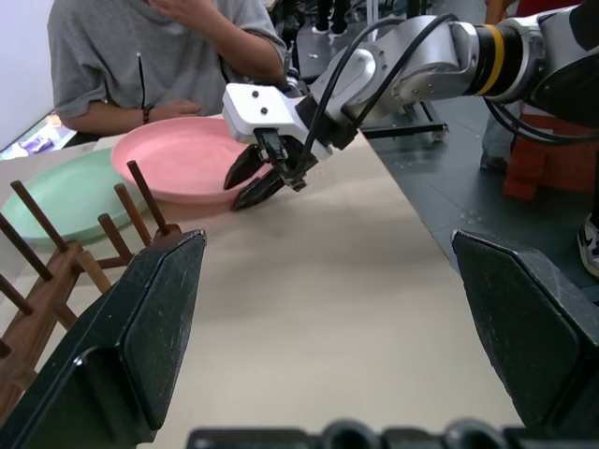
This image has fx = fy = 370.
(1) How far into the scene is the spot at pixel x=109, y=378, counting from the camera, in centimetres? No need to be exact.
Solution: about 6 cm
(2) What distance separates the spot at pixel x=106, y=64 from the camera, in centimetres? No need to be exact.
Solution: about 82 cm
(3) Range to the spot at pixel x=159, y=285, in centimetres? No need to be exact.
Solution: about 7 cm
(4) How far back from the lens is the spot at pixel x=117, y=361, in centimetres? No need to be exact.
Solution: about 6 cm
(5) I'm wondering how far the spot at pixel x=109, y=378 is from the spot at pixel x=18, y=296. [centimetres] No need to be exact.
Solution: about 25 cm
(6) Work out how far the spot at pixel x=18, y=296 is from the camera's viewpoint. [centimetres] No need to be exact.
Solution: about 25 cm
